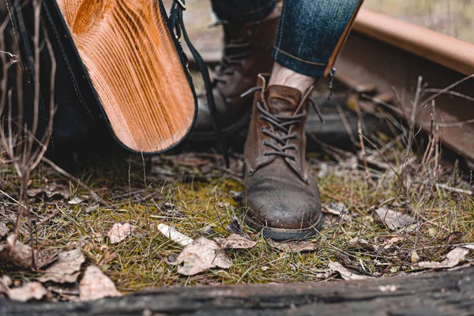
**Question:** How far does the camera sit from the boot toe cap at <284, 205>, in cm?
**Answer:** 97.6 cm

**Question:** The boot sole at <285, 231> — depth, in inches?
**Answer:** 37.7 in

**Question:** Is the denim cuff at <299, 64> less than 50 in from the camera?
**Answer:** Yes

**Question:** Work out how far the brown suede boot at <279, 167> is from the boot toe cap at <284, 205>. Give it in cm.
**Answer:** 7.8 cm

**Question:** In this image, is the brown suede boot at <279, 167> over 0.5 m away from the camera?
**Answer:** Yes

